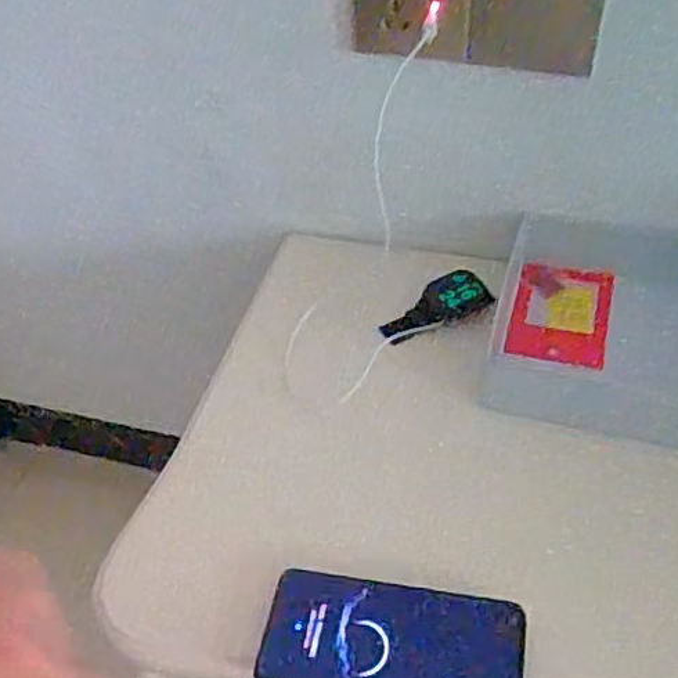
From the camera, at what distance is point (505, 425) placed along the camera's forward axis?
59.3 centimetres

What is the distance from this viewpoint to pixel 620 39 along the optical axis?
0.51 meters

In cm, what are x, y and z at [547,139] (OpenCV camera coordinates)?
(15.2, -14.6, 58.3)

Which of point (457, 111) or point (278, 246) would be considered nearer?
point (457, 111)

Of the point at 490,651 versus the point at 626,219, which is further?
the point at 626,219

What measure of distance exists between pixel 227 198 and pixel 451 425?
254 millimetres

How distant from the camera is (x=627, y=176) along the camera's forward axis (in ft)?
1.93

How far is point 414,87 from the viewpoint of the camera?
1.825 ft

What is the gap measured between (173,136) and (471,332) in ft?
0.88

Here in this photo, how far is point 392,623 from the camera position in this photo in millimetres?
458

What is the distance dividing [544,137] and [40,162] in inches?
15.48

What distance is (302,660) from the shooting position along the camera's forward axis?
447 millimetres

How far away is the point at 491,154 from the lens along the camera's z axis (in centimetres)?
60.4

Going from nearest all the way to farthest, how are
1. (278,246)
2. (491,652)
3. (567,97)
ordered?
(491,652), (567,97), (278,246)

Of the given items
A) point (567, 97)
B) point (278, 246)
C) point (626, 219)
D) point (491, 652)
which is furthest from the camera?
point (278, 246)

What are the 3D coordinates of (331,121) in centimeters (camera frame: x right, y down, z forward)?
(-0.6, -16.1, 59.2)

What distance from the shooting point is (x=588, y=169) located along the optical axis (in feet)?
1.95

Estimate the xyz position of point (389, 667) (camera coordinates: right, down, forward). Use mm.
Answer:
(28, 180, 442)

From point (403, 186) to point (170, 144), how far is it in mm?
181

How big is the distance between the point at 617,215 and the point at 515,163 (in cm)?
8.9

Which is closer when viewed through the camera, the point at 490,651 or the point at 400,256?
the point at 490,651

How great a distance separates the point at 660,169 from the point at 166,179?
380 millimetres

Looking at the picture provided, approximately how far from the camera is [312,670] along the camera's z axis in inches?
17.46
